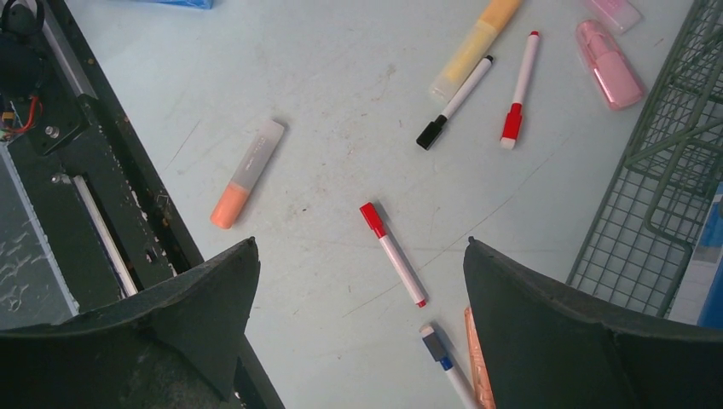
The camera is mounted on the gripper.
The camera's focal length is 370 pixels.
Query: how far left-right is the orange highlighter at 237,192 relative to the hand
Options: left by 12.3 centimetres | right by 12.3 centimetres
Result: left by 12.3 centimetres
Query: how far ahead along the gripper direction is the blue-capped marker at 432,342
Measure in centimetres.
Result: 2.4 centimetres
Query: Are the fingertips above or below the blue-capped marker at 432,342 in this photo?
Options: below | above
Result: above
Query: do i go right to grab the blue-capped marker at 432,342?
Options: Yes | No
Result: Yes
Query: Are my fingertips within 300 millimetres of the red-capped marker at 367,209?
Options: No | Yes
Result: Yes
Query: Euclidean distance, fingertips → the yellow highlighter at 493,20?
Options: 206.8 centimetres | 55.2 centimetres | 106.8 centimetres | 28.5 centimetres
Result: 28.5 centimetres
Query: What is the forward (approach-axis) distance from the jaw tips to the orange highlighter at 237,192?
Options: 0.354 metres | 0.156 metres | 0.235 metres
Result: 0.156 metres
